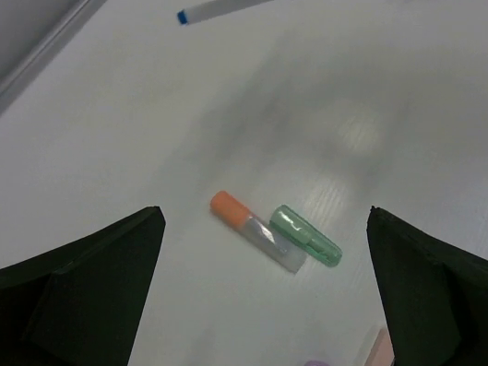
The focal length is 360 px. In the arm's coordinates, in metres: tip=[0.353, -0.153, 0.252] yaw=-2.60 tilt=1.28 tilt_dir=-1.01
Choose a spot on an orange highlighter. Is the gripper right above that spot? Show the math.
Orange highlighter: pixel (236, 216)
Where the gripper would land: (286, 284)
Offset right in the picture ~ -0.051 m
Offset up in the picture ~ 0.069 m
Picture right, in the arm's axes = (cos(yaw), sin(yaw)) = (cos(-2.60), sin(-2.60)) = (-0.857, -0.516)
Picture up, in the arm's axes = (-sin(yaw), cos(yaw)) = (0.516, -0.857)
Move = offset right * picture right + offset up * picture up = -0.051 * (-0.857, -0.516) + 0.069 * (0.516, -0.857) = (0.079, -0.033) m
Goal = tip + move = (0.353, -0.153) + (0.079, -0.033) = (0.432, -0.186) m
Distance to move = sqrt(0.079**2 + (-0.033)**2) = 0.086 m
Lined up (within 0.02 m)? 0.086 >= 0.02, so no
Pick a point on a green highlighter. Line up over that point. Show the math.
Green highlighter: pixel (286, 220)
Where the gripper would land: (286, 284)
Offset right in the picture ~ 0.002 m
Offset up in the picture ~ 0.064 m
Picture right, in the arm's axes = (cos(yaw), sin(yaw)) = (cos(-2.60), sin(-2.60)) = (-0.857, -0.516)
Picture up, in the arm's axes = (-sin(yaw), cos(yaw)) = (0.516, -0.857)
Move = offset right * picture right + offset up * picture up = 0.002 * (-0.857, -0.516) + 0.064 * (0.516, -0.857) = (0.031, -0.056) m
Goal = tip + move = (0.353, -0.153) + (0.031, -0.056) = (0.384, -0.209) m
Distance to move = sqrt(0.031**2 + (-0.056)**2) = 0.064 m
Already lined up (within 0.02 m)? 0.064 >= 0.02, so no
